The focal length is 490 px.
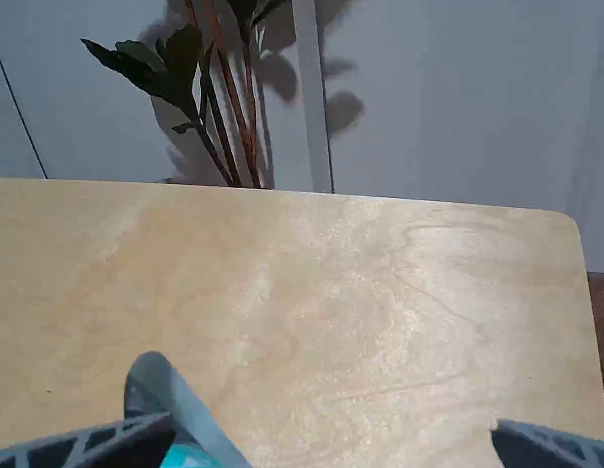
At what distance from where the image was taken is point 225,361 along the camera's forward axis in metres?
0.264

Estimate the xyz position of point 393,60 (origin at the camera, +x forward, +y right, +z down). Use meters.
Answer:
(1.443, 0.265, -0.512)

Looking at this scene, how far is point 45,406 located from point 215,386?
0.312 ft

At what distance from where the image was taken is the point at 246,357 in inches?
10.41

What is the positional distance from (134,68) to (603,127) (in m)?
1.189

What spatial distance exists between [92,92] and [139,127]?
0.209 metres

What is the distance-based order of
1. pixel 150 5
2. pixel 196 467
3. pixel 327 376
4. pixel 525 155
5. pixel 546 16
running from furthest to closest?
pixel 525 155
pixel 150 5
pixel 546 16
pixel 327 376
pixel 196 467

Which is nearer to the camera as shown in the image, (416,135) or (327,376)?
(327,376)

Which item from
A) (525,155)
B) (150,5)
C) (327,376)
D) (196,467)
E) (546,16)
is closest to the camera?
(196,467)

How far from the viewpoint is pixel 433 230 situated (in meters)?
0.340

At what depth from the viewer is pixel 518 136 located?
1440mm

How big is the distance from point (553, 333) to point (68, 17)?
1885 millimetres

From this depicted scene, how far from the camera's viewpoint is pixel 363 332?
268mm

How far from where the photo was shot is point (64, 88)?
6.039 ft

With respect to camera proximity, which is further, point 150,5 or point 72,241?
point 150,5

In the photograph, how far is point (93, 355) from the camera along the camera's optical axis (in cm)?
28.2

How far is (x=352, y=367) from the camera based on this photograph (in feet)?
0.818

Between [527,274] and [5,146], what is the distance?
2.169m

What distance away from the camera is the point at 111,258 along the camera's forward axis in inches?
14.24

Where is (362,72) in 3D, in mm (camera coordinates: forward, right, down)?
(1497, 180, -490)

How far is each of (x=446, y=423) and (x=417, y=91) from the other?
138.7 centimetres

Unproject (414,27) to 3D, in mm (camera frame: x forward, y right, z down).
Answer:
(1376, 311, -583)

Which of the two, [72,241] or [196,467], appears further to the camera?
[72,241]
